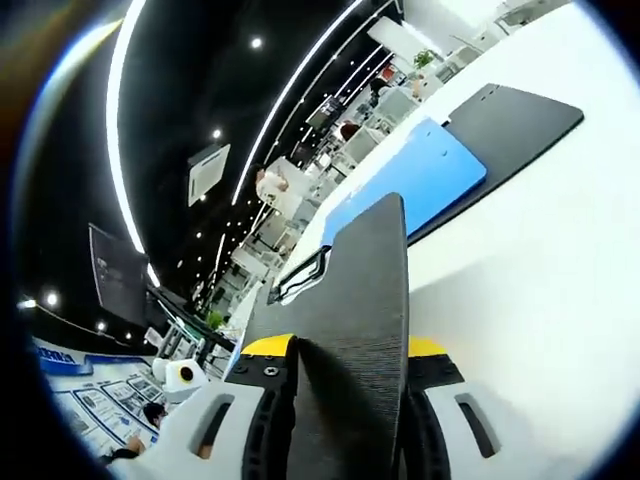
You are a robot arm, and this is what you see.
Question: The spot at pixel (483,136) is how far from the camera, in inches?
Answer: It's roughly 8.3 in from the lens.

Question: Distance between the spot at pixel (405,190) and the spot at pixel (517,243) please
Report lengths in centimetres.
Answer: Looks like 20.3 cm.

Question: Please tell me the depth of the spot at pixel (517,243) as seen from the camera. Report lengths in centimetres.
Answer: It's 10.7 cm away.

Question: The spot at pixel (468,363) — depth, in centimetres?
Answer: Somewhere near 8.7 cm.

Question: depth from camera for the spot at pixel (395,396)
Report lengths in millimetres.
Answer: That's 61 mm.

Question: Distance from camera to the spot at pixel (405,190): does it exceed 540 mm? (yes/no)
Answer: no

